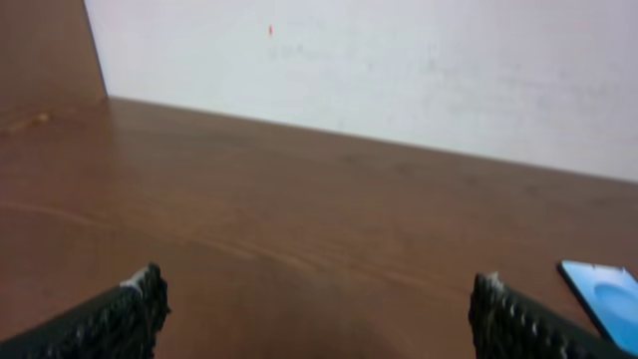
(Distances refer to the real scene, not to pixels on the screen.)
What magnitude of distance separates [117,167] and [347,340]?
386 mm

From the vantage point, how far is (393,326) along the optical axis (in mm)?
278

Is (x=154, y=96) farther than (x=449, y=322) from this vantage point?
Yes

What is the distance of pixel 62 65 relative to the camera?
56.9 cm

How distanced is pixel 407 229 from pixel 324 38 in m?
0.348

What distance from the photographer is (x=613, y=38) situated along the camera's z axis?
476 mm

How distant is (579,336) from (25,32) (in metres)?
0.725

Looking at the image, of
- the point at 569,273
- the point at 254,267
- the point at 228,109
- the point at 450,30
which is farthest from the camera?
the point at 228,109

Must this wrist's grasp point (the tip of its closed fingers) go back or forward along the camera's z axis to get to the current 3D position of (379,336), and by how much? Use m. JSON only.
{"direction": "forward", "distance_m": 0.174}

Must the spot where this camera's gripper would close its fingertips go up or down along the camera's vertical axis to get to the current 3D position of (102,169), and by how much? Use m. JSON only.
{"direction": "up", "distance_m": 0.049}

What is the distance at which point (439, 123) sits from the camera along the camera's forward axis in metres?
0.579

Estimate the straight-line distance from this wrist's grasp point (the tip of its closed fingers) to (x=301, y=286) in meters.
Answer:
0.220

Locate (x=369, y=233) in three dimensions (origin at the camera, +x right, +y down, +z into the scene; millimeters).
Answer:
(56, 63, 379)

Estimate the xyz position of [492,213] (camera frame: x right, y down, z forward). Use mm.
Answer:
(234, 46, 440)

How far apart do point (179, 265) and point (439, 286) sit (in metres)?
0.255

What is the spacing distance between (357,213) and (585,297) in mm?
247

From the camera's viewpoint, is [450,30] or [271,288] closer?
[271,288]

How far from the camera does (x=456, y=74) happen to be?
0.535m

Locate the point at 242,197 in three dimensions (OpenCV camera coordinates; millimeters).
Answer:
(-101, 23, 414)

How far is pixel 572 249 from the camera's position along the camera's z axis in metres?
0.392

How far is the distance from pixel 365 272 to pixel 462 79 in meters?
0.385

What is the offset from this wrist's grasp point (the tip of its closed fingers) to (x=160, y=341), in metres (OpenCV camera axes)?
(-0.123, 0.090, 0.151)

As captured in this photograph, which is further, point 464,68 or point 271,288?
point 464,68

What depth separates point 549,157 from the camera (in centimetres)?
57.7

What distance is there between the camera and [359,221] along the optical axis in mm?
396

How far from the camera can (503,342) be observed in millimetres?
83

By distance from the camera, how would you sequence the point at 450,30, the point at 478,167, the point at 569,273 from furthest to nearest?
the point at 478,167
the point at 450,30
the point at 569,273
